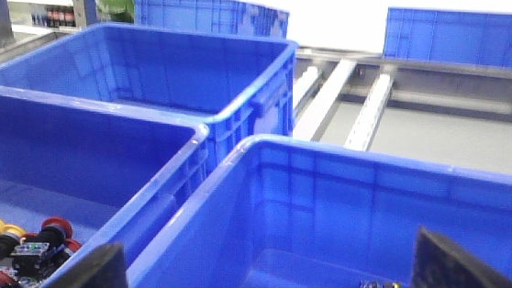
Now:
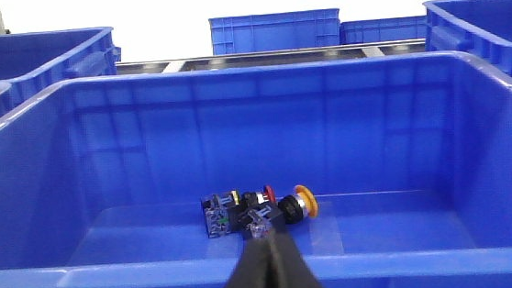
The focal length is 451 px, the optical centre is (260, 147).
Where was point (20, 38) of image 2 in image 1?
[212, 38]
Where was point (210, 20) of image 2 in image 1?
[390, 9]
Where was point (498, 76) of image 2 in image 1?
out of view
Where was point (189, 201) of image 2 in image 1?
[345, 266]
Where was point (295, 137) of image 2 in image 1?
[479, 245]
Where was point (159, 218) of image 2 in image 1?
[313, 278]
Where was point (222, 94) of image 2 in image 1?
[407, 185]
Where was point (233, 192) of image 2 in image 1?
[395, 285]
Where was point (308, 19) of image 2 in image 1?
[504, 24]
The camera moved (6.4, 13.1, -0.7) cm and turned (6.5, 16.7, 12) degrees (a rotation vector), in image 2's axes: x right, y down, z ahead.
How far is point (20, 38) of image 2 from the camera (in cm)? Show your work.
Match in image 1: (212, 38)
Lens distortion: small
Corrected for the turn = (212, 38) rotated by (-6.5, -16.7, -12) degrees = (56, 112)
Shift in y = 112 - 38 = 74 px
Pixels from centre = 112 - 147 = -35 px
Depth = (focal length * move down - pixels from centre * move ahead) / shift = (451 * 13.1 - (-35) * (-0.7)) / 74 = (5908.1 - 24.5) / 74 = 5883.6 / 74 = 79.5 cm
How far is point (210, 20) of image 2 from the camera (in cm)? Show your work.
Match in image 1: (390, 9)
Lens distortion: small
Corrected for the turn = (390, 9) rotated by (-6.5, -16.7, -12) degrees = (230, 58)
Shift in y = 58 - 20 = 38 px
Pixels from centre = 58 - 147 = -89 px
Depth = (focal length * move down - pixels from centre * move ahead) / shift = (451 * 13.1 - (-89) * (-0.7)) / 38 = (5908.1 - 62.3) / 38 = 5845.8 / 38 = 153.8 cm
